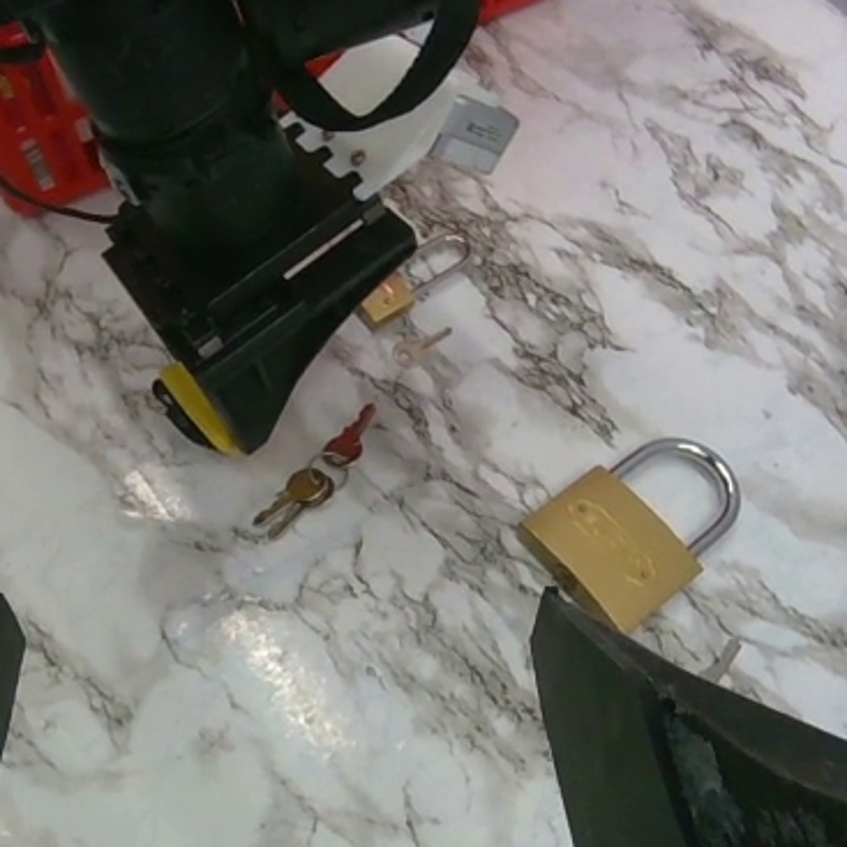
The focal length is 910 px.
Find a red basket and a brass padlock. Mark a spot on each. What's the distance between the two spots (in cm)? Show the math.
Red basket: pixel (24, 121), depth: about 42.8 cm
Brass padlock: pixel (605, 545), depth: about 40.0 cm
Offset across the image: about 33.4 cm
Depth offset = 42.8 - 40.0 = 2.8 cm
Distance = sqrt(offset across the image^2 + depth offset^2) = sqrt(33.4^2 + 2.8^2) = 33.5 cm
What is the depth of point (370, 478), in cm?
43.1
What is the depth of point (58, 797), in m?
0.37
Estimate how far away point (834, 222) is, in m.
0.50
